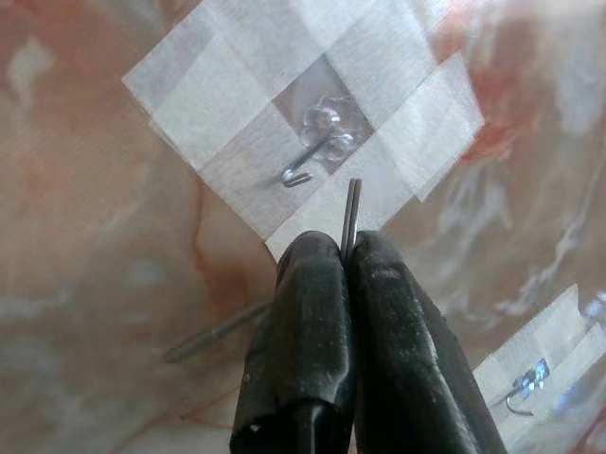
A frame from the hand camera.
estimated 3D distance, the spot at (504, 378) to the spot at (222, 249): 18.4 cm
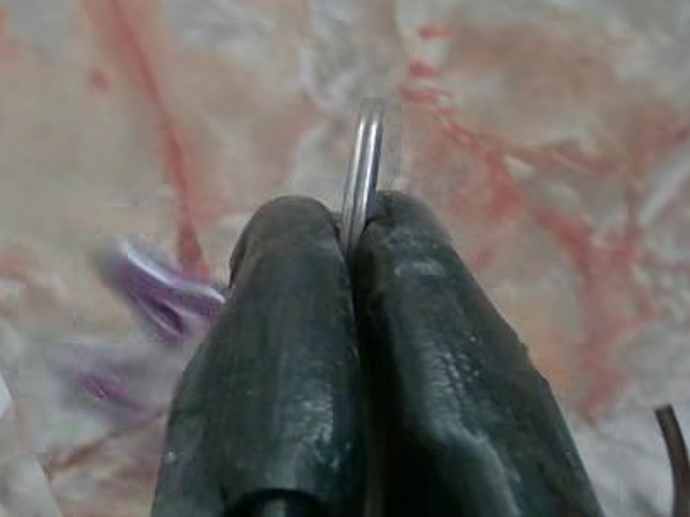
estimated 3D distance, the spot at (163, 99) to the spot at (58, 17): 7.2 cm
